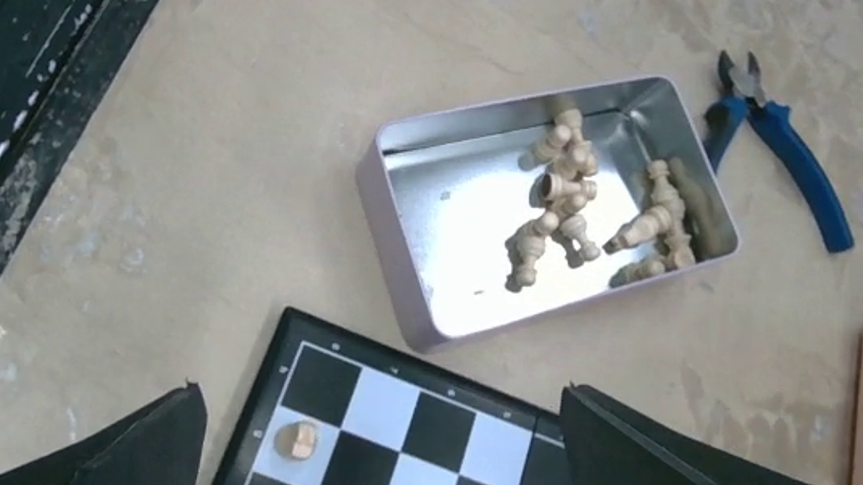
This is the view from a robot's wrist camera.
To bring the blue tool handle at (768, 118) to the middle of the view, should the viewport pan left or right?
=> right
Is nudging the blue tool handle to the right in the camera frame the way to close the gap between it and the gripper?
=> no
